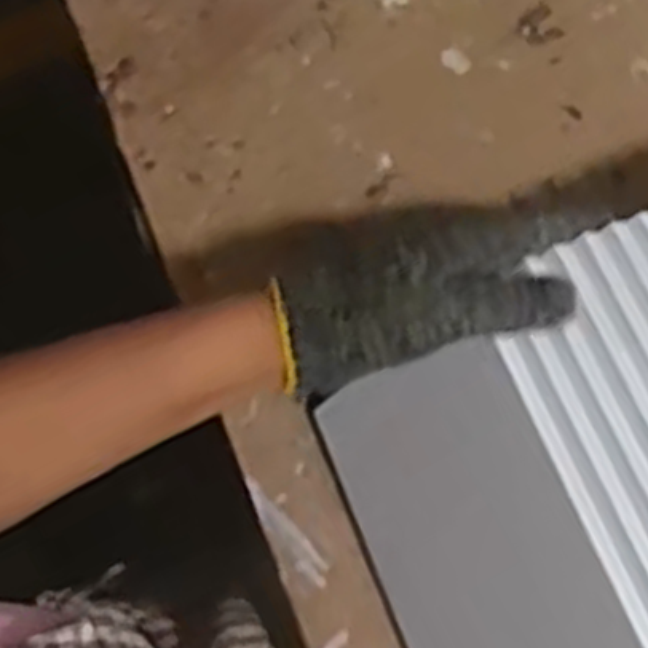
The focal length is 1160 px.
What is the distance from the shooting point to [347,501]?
0.62 metres

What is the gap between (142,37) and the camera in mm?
732

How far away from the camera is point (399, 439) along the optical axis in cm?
61.3

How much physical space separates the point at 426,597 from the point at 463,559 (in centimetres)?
2.7

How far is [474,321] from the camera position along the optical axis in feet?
1.71

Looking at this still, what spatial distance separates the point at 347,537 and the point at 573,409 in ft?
0.46

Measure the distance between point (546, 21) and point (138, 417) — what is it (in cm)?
37.9

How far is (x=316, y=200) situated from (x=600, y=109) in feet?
0.61

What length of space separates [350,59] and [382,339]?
0.894 ft

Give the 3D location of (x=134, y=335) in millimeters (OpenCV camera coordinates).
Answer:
(-83, 5, 525)

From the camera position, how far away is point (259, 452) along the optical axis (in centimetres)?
64.9

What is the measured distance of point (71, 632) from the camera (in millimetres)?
312

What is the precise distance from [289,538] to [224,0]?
34.7 cm

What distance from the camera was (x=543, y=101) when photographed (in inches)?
27.62

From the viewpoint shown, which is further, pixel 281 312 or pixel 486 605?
pixel 486 605

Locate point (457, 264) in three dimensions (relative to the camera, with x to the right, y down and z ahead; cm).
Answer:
(6.2, -2.8, 53.3)

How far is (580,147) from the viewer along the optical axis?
688 millimetres

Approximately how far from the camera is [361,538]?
61.2cm

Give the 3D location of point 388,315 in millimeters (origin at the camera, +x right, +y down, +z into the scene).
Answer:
(29, -4, 518)
